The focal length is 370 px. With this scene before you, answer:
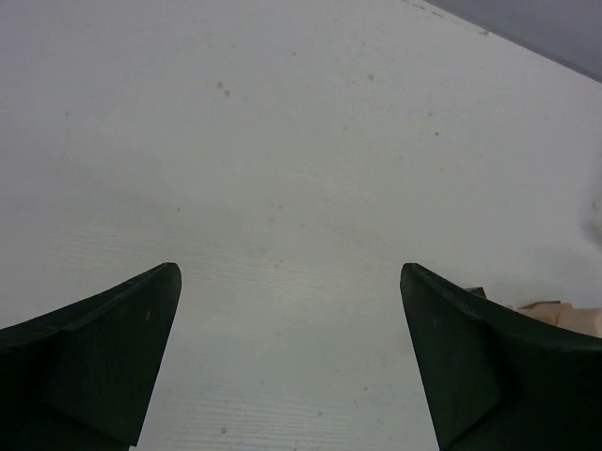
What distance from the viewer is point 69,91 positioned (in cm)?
31.9

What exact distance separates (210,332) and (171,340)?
31mm

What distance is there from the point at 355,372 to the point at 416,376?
70 millimetres

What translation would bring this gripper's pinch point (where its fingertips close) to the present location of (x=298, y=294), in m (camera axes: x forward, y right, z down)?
(0.198, 0.000, 0.038)

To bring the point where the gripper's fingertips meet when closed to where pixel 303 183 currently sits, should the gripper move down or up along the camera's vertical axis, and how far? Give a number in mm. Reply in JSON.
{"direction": "up", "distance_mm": 70}

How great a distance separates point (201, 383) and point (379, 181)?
27.0 cm

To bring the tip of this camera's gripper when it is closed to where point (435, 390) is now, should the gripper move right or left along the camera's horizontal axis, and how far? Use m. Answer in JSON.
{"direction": "right", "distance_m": 0.047}

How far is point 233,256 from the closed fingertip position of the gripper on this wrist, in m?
0.194

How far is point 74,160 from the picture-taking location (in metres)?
0.307

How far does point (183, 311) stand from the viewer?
0.308m

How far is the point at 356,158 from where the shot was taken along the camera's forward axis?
0.407 meters

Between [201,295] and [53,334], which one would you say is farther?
[201,295]

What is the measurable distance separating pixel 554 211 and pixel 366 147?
0.973 feet

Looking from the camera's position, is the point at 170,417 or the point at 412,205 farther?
the point at 412,205

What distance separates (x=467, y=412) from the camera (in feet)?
0.282

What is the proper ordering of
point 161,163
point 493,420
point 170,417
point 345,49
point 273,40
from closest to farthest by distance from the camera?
point 493,420
point 170,417
point 161,163
point 273,40
point 345,49

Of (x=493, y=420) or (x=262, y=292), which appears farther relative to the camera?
(x=262, y=292)

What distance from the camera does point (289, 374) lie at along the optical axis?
32.5 centimetres

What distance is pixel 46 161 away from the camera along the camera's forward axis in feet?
0.982

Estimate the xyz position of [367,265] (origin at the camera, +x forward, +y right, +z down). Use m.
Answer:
(0.379, 0.062, 0.038)

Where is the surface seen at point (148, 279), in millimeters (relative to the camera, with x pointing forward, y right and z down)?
(126, -55, 18)

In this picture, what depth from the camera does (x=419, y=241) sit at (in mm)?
409

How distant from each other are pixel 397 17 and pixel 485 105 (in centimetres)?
17.1

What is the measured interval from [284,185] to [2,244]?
235mm

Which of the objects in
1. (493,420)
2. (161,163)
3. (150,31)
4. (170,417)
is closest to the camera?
(493,420)

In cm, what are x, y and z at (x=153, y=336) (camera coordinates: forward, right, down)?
(12.7, -5.3, 3.8)

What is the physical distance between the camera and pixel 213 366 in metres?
0.305
